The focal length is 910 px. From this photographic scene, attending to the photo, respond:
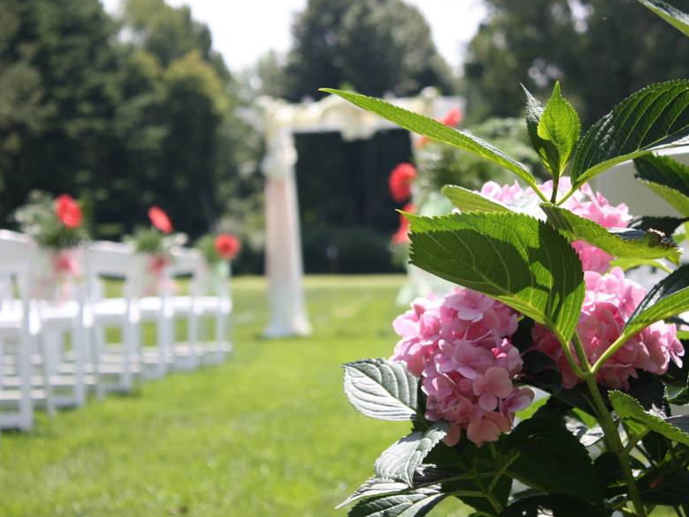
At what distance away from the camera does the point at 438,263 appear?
708 mm

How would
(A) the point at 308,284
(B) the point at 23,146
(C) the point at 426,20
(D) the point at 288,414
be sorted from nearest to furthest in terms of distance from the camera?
1. (D) the point at 288,414
2. (A) the point at 308,284
3. (B) the point at 23,146
4. (C) the point at 426,20

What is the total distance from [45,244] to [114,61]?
26.6 m

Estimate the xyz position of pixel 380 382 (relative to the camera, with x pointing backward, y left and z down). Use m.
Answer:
(-0.92, -0.04, 0.13)

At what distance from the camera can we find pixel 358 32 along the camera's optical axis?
3636 centimetres

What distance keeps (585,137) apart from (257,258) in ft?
91.2

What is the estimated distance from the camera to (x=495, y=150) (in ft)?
2.50

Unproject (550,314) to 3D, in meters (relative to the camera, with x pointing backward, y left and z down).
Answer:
(-0.76, -0.17, 0.05)

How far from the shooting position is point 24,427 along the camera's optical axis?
4654mm

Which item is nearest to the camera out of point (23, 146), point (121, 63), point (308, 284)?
point (308, 284)

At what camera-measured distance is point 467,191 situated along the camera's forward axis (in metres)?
0.82

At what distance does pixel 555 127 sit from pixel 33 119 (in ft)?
80.6

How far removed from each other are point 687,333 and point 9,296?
5.65 metres

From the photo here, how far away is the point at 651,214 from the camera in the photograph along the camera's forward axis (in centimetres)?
136

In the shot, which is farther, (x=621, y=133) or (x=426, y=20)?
(x=426, y=20)

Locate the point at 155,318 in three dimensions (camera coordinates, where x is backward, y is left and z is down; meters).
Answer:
(-7.34, 1.53, 0.49)

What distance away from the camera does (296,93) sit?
3611 cm

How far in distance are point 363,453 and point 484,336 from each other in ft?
10.7

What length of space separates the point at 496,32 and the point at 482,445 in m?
25.4

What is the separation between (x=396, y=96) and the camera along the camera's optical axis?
36569 mm

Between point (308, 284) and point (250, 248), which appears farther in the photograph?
point (250, 248)

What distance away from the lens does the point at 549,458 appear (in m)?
0.83

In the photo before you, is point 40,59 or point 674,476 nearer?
point 674,476
